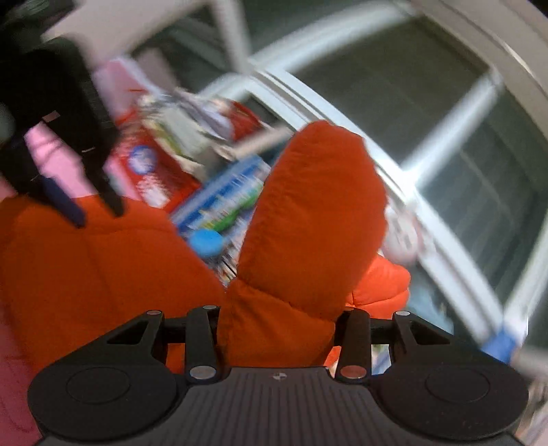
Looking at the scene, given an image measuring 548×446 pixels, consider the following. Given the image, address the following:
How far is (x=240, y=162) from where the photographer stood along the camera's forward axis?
577 millimetres

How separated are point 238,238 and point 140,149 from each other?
359 mm

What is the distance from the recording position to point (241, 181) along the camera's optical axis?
580 millimetres

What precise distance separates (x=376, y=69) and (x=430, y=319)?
3.388 feet

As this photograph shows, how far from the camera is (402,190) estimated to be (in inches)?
28.48

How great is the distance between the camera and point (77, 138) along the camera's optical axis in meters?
0.10

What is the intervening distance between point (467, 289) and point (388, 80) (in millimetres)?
914

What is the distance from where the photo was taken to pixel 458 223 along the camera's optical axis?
0.83 metres

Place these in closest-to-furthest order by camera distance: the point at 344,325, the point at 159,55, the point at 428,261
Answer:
the point at 344,325 < the point at 159,55 < the point at 428,261

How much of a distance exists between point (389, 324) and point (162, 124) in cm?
64.6

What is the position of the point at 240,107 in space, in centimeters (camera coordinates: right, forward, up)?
(-10.1, 60.8, 33.8)

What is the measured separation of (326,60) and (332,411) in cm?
120.8

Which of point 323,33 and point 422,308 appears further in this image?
point 323,33

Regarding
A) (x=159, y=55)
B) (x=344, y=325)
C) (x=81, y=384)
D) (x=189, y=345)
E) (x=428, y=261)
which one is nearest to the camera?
(x=81, y=384)

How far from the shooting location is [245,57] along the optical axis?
0.75 meters

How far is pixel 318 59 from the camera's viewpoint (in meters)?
0.89

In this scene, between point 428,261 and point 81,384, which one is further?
point 428,261

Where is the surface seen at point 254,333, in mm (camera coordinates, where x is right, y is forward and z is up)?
(-8, 76, -30)

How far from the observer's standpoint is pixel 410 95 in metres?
0.90

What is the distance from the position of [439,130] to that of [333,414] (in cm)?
115.6

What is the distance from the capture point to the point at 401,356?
0.06 m

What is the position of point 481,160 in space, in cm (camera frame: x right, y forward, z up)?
(90.6, 84.9, 34.7)
